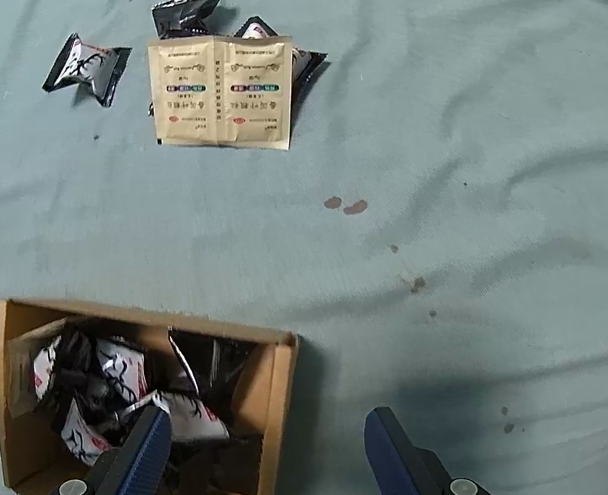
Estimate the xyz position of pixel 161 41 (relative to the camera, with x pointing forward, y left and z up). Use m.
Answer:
(0.202, 0.081, 0.129)

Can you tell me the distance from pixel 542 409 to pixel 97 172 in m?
0.325

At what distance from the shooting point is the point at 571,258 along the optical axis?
0.188 metres

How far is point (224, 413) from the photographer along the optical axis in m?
0.199

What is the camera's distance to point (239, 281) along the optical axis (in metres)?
0.212

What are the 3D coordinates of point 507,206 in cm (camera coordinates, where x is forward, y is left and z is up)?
(19.8, -11.5, 2.7)

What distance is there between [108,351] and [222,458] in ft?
0.294

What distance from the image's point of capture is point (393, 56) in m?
0.227

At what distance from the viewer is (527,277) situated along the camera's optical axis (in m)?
0.190

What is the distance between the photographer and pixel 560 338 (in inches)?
7.17

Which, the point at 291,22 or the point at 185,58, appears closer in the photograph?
the point at 185,58

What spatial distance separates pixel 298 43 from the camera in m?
0.239

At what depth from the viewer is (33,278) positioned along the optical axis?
0.770 feet

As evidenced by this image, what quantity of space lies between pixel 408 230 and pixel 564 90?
0.531ft

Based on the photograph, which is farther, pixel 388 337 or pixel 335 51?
pixel 335 51

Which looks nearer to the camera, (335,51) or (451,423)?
(451,423)

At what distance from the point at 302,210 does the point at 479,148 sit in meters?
0.112

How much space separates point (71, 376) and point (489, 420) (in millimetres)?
233

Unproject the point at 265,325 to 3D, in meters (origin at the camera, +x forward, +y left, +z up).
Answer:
(0.205, 0.021, -0.041)

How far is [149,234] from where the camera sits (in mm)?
226

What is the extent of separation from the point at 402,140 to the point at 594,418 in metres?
0.208
